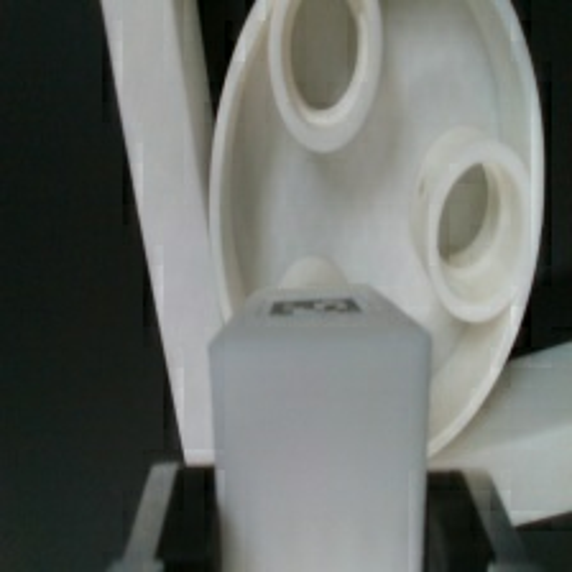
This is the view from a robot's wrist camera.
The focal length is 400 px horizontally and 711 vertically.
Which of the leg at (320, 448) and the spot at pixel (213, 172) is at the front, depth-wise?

the leg at (320, 448)

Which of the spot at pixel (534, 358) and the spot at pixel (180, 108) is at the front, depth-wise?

the spot at pixel (180, 108)

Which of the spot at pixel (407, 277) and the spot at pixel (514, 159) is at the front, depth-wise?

the spot at pixel (514, 159)

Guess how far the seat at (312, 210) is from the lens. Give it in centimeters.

14.7 centimeters

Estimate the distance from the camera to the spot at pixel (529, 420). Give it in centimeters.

14.3 centimeters

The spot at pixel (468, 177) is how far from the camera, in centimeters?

14.3 centimeters

